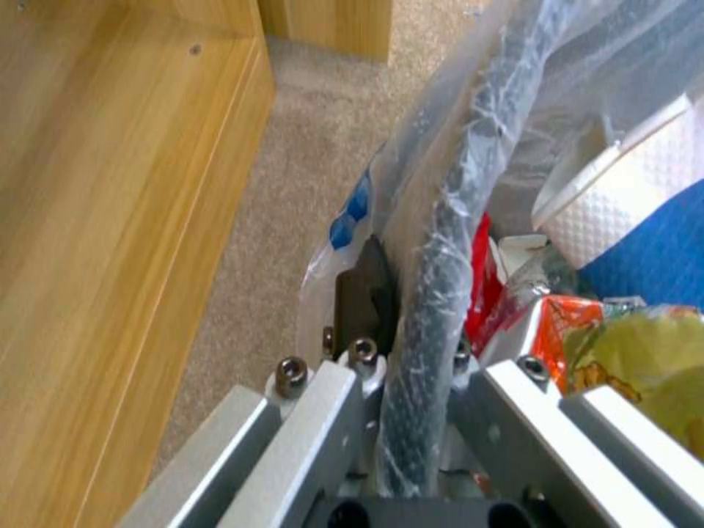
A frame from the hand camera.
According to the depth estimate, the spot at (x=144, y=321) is 332 mm from the camera.
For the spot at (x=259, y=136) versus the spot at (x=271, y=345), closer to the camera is the spot at (x=271, y=345).
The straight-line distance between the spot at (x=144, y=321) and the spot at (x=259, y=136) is 246 mm.
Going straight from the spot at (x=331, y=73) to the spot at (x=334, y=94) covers 30 mm.
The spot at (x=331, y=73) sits 539 mm from the camera.
